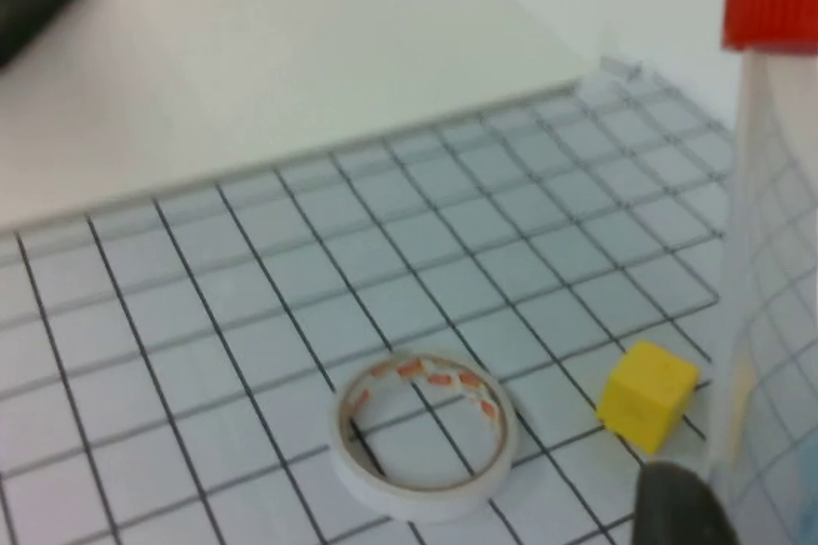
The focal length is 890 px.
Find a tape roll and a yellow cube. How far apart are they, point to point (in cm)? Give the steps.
Tape roll: at (445, 502), depth ≈ 40.5 cm
Yellow cube: at (649, 387), depth ≈ 43.5 cm
Gap across the image ≈ 11.1 cm
Depth gap = 43.5 − 40.5 = 3.0 cm
Distance = √(gap across the image² + depth gap²) = √(11.1² + 3.0²) = 11.5 cm
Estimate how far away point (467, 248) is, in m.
0.54
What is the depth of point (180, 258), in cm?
51.9
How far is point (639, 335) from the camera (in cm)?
50.3
